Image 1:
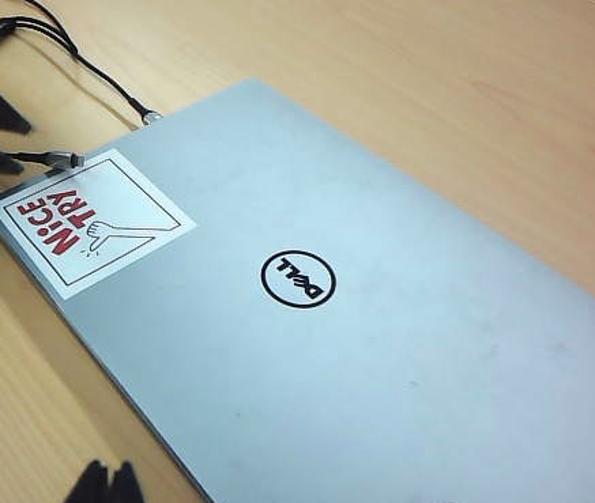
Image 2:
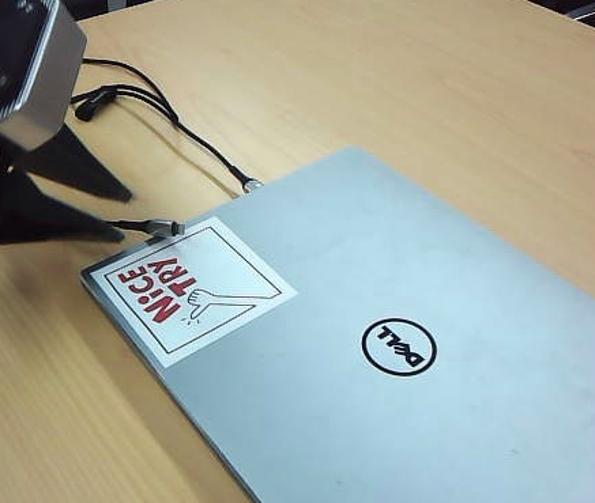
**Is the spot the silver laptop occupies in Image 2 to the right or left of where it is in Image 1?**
right

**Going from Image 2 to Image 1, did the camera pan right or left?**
right

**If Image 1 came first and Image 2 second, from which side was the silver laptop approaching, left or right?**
left

